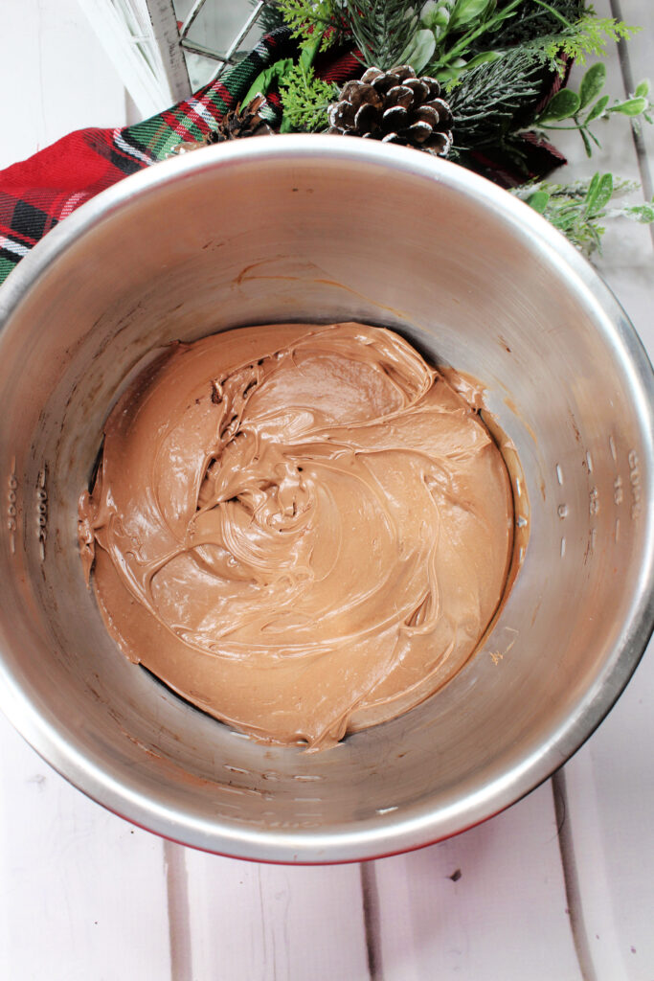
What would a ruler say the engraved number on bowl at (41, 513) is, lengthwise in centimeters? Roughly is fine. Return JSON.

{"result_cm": 4}

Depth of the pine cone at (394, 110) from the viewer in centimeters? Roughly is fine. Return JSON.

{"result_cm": 35}

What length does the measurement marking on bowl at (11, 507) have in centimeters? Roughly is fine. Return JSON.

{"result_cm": 4}

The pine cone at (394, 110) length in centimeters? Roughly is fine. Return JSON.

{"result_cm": 5}

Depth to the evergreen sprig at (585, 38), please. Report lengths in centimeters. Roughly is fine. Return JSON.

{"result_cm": 36}

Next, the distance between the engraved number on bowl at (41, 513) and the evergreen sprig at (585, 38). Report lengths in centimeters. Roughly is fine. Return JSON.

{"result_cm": 31}

